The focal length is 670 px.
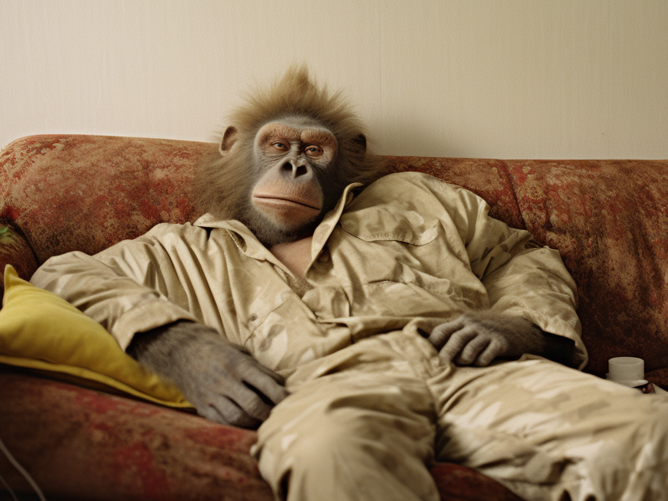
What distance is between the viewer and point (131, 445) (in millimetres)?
1041

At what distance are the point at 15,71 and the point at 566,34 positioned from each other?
1.71 m

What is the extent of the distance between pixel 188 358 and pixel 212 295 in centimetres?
29

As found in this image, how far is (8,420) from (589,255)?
1402 millimetres

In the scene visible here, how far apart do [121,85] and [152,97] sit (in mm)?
97

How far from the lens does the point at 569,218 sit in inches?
70.9

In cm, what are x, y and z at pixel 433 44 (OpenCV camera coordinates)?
(32, -66, 207)

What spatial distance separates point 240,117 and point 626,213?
3.64 ft

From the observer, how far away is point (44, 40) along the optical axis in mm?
2113

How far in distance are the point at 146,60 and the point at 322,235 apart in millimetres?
918

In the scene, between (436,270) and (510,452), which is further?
(436,270)

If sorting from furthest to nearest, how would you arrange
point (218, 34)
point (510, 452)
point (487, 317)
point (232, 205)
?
point (218, 34) > point (232, 205) > point (487, 317) > point (510, 452)

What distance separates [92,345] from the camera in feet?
3.98

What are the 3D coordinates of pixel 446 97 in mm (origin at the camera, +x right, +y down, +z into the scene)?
(362, -492, 2097)

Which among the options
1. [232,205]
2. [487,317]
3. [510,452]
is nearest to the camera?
[510,452]

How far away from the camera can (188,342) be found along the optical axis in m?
1.29

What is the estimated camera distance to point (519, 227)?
1.83 m

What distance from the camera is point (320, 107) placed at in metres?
1.85

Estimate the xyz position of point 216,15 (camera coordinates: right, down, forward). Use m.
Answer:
(-0.36, -0.72, 2.09)

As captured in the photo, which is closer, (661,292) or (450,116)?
(661,292)

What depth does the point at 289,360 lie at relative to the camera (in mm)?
1396

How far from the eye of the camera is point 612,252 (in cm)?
177

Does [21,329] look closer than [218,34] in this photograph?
Yes
